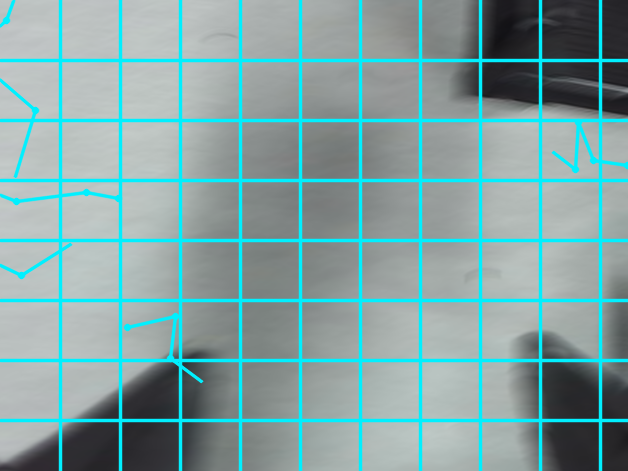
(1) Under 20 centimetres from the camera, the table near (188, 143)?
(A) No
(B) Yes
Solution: A
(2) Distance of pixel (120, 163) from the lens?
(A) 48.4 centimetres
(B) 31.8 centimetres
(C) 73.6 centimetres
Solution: B
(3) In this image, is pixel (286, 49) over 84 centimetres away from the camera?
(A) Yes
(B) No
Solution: B
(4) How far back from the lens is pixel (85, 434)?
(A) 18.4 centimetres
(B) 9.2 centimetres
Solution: B
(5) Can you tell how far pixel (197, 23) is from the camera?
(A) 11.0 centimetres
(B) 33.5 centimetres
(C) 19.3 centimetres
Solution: B
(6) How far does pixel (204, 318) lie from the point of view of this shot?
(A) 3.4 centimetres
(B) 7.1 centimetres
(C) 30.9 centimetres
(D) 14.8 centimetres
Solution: C
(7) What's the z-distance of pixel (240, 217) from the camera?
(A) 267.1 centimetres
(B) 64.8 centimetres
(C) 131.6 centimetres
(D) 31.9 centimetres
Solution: D
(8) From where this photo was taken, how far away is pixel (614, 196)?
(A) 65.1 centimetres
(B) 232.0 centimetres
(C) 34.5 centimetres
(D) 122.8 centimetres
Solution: C
